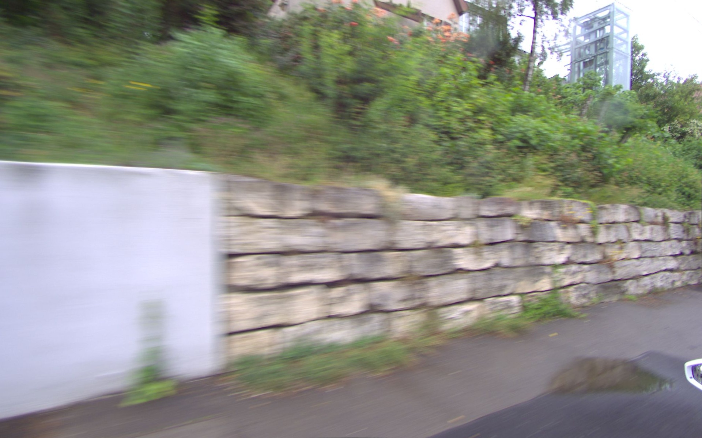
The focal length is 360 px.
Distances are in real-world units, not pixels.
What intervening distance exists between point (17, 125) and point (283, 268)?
268 cm

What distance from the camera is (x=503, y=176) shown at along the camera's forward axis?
6.70 metres

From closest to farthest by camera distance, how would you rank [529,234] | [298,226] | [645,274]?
[298,226]
[529,234]
[645,274]

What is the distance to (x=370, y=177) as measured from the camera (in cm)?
427

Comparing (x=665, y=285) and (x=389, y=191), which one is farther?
(x=665, y=285)

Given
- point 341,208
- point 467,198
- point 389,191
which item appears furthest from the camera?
point 467,198

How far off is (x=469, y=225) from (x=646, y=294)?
4419mm

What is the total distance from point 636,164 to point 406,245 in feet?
28.1

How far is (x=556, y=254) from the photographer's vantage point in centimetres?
576

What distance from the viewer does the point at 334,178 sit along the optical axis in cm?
451

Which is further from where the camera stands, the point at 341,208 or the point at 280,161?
the point at 280,161

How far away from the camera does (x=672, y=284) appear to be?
24.5 ft

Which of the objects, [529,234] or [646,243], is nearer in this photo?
[529,234]

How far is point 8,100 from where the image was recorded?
3.39 m

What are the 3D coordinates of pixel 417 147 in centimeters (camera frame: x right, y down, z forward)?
(94, -105, 530)

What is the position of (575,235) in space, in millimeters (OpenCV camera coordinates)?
(3754, 221, 6088)

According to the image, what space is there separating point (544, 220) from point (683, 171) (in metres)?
7.90

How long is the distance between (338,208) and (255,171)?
941mm

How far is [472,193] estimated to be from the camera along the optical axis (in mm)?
5544

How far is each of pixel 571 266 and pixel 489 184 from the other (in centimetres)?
184

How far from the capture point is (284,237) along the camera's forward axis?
3.40 metres

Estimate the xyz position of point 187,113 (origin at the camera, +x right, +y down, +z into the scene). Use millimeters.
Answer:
(-1914, -1201, 4145)

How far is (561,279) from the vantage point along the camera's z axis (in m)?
5.56
